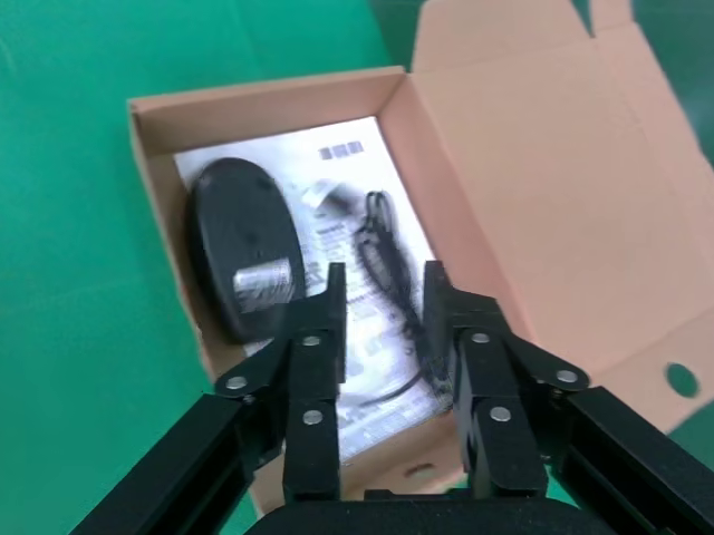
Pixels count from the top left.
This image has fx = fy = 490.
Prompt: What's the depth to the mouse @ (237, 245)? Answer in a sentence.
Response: The mouse @ (237, 245) appears at a camera distance of 10.6 inches.

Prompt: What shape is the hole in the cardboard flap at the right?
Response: Round

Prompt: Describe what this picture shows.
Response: A black robot gripper reaches over an open cardboard box on a green surface, with a black rounded device, a dark bundled cable and a printed sheet inside.

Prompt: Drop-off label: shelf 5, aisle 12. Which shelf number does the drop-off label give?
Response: Shelf 5

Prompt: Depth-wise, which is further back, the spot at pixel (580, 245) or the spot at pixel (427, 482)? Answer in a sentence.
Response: Of the pair the spot at pixel (580, 245) and the spot at pixel (427, 482), the one farther out is the spot at pixel (580, 245).

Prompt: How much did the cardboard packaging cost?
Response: Can't tell from the photo

